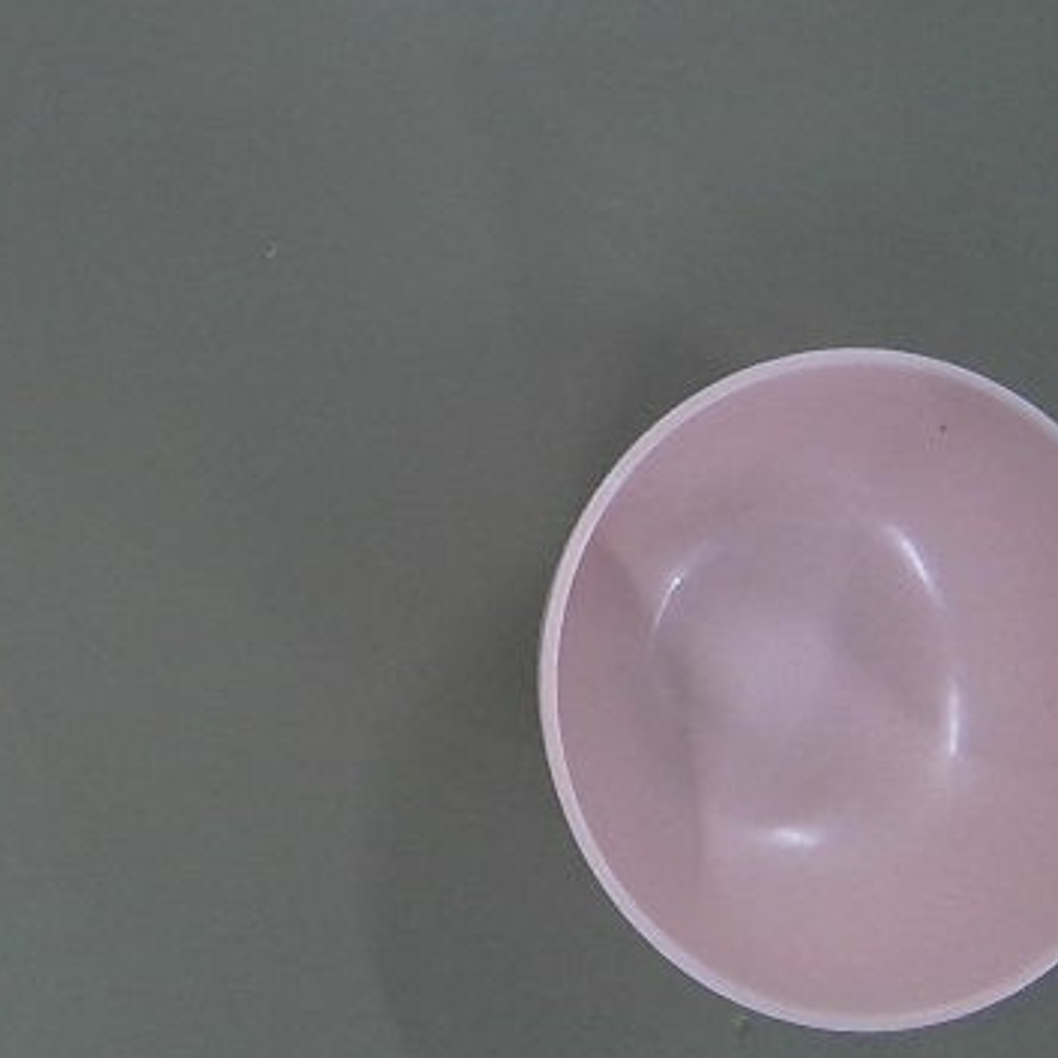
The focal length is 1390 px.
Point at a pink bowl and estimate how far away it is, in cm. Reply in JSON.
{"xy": [864, 663], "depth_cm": 32.8}
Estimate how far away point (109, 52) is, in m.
0.324
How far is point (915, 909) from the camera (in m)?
0.305
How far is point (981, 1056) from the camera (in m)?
0.332
